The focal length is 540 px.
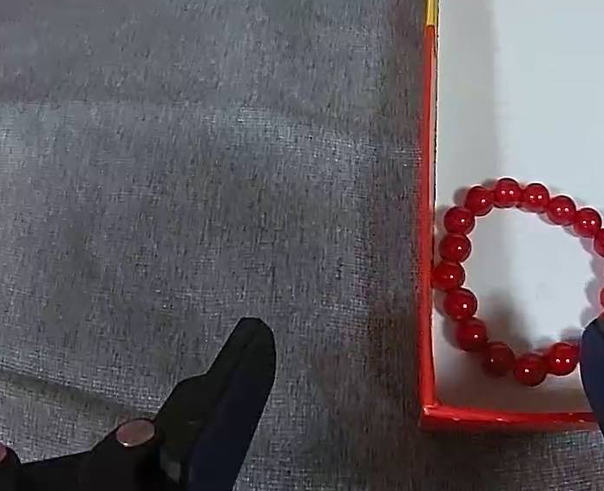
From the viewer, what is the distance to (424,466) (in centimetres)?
12.8

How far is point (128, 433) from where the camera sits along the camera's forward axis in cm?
8.2

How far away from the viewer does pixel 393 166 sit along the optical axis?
0.175 meters

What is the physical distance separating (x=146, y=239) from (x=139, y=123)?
52mm

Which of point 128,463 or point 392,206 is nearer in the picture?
point 128,463

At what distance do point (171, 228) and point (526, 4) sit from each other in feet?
0.576

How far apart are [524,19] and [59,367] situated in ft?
0.730

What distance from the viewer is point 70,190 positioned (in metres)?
0.185

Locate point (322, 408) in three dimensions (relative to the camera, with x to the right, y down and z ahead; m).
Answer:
(0.004, 0.044, 0.139)

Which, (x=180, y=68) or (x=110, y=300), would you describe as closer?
(x=110, y=300)

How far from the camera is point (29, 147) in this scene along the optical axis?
19.8cm

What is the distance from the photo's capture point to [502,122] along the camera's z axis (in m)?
0.173

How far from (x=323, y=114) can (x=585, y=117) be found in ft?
0.318

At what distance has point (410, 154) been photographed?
0.177m

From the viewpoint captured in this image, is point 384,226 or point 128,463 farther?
point 384,226

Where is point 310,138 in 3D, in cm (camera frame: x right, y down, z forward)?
(0.2, -3.7, 18.4)

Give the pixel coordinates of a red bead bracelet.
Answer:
(459, 236)

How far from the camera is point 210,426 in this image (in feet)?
0.278
